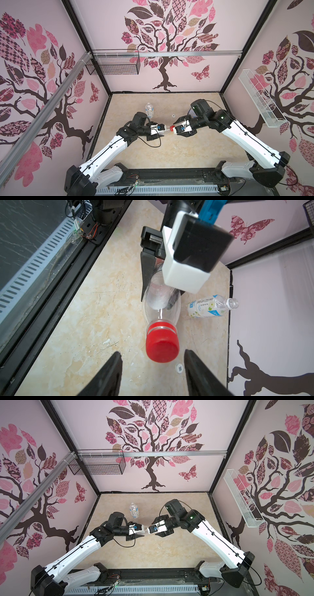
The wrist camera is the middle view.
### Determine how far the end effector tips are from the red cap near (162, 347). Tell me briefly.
From the fingertips, the distance to the red cap near (162, 347) comes to 1.1 cm.

